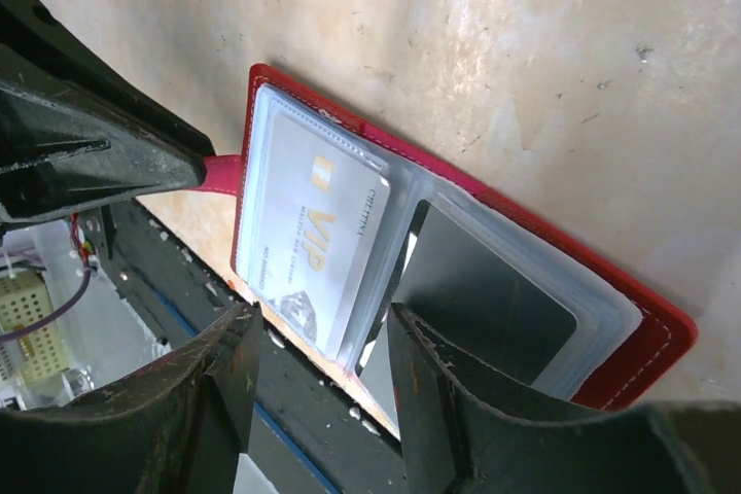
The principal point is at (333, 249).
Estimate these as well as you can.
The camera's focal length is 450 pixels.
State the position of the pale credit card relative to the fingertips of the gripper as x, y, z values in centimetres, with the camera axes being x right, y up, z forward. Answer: (-0.5, 3.2, 1.5)
